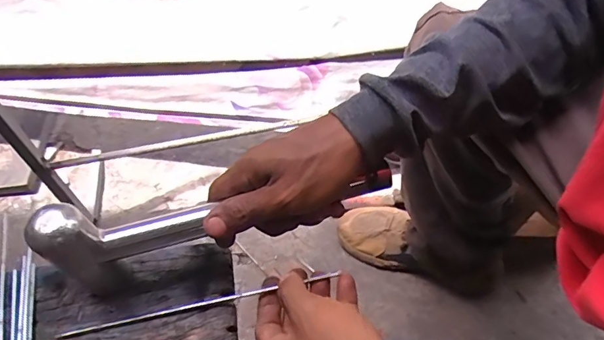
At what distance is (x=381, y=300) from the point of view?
2.512 feet

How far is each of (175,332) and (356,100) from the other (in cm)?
22.3

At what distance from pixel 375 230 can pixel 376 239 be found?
0.01m

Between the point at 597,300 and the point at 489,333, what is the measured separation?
529mm

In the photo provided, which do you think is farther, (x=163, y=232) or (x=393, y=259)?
(x=393, y=259)

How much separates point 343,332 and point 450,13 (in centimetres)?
32.7

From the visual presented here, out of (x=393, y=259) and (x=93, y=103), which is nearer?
(x=393, y=259)

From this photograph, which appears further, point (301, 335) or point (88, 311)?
point (88, 311)

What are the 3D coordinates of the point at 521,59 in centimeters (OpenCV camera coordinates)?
(15.9, -8.0, 33.2)

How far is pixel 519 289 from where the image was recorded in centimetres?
76.6

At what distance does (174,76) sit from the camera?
0.80 meters

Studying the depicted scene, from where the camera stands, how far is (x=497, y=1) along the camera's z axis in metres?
0.35

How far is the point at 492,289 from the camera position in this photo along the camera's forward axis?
29.73 inches

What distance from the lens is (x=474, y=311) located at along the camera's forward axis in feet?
2.43

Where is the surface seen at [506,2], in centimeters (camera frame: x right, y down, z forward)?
(15.4, -12.6, 34.7)

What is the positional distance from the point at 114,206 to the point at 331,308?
720mm

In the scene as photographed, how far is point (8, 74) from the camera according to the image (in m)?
0.82

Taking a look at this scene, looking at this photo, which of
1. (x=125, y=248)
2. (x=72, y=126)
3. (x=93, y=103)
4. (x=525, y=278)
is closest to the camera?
(x=125, y=248)

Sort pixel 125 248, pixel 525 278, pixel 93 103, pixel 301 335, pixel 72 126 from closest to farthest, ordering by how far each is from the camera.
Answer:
pixel 301 335, pixel 125 248, pixel 525 278, pixel 93 103, pixel 72 126

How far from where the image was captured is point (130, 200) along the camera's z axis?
906mm

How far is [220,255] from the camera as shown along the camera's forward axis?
39.2 cm

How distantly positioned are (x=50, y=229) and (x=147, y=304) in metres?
0.11

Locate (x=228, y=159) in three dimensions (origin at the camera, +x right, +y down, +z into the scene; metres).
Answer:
(-0.159, -0.022, 0.994)
